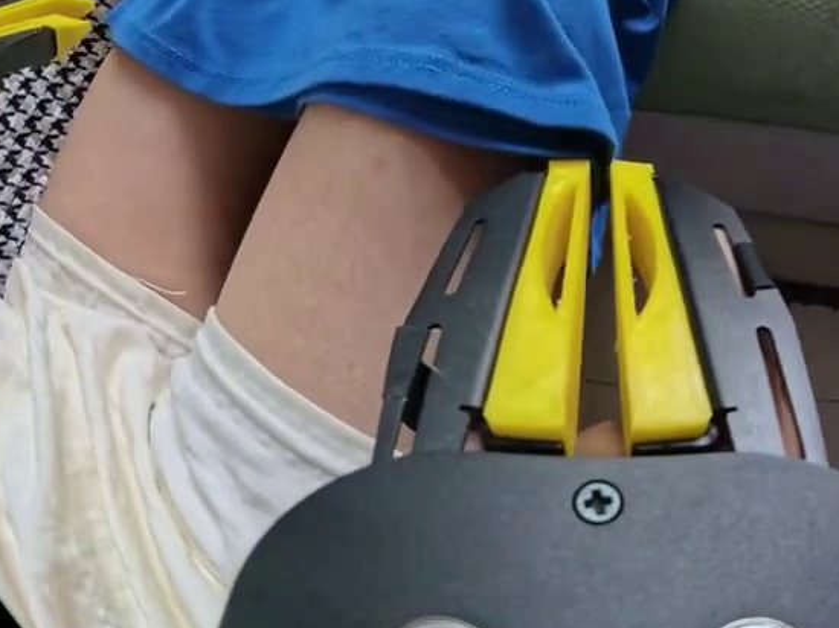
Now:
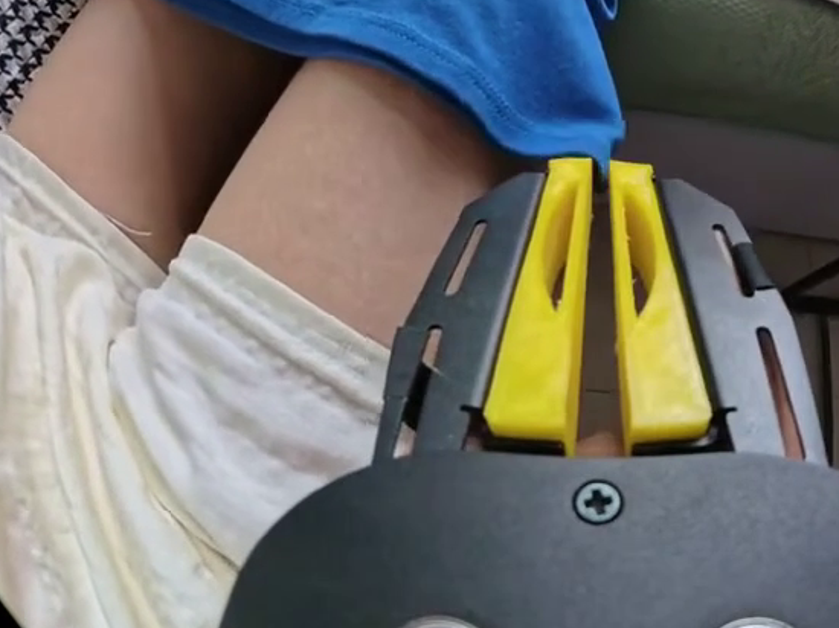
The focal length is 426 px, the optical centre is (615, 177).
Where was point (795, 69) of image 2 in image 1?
out of view
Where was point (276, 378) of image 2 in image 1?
[289, 469]
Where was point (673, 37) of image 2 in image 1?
[725, 38]
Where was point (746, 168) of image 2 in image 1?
[811, 164]
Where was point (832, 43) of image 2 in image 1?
out of view
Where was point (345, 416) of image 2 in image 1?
hidden
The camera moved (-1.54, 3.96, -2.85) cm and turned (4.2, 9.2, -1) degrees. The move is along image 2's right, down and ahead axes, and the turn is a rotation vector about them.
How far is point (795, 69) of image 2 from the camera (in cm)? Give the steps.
Match in image 1: out of view, so can't triangulate
Depth ≈ 37.4 cm
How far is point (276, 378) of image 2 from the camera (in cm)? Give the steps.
Match in image 1: (289, 469)
Lens distortion: too large to triangulate
Depth ≈ 10.4 cm
